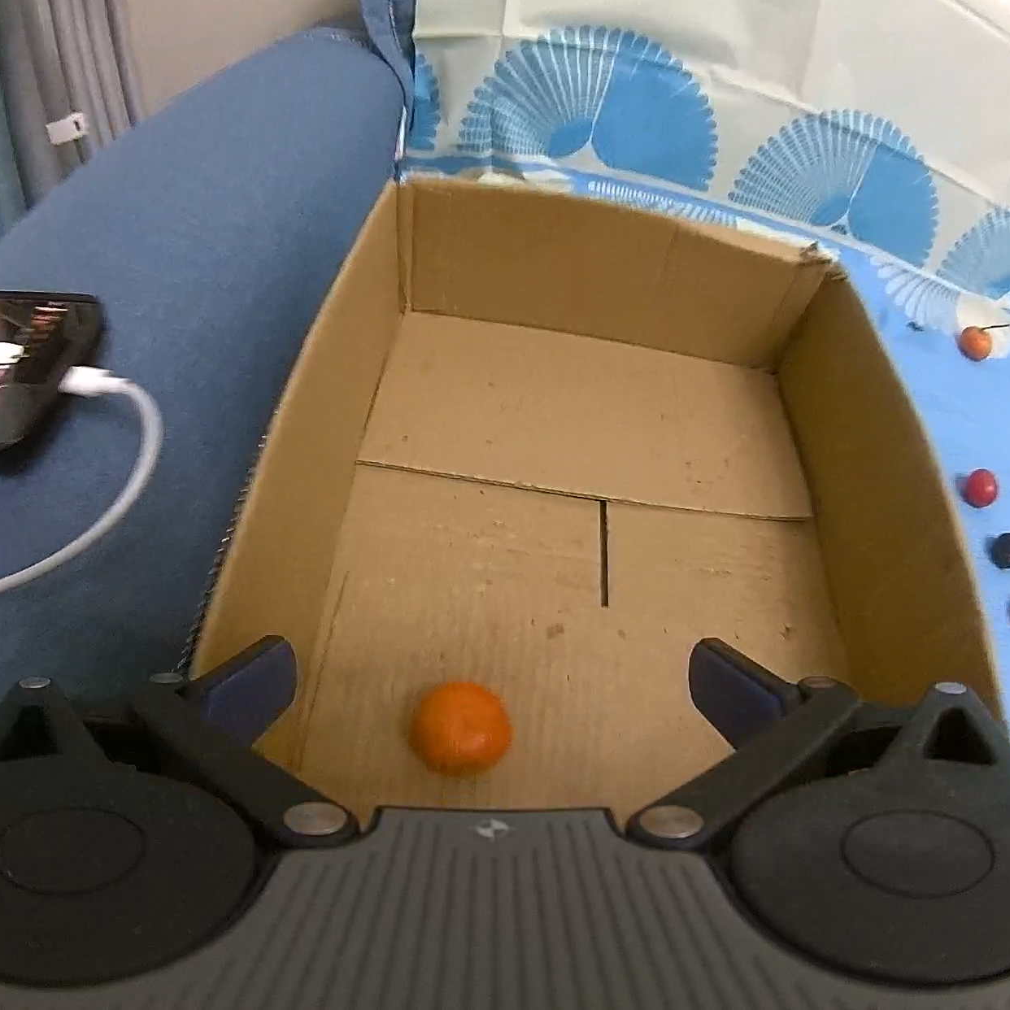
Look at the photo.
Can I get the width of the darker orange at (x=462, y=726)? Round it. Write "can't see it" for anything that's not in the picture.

The darker orange at (x=462, y=726): about 4 centimetres.

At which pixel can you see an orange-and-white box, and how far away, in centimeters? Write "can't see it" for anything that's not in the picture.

can't see it

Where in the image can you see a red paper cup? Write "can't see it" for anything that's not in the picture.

can't see it

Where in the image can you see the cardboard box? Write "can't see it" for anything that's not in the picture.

(x=863, y=409)

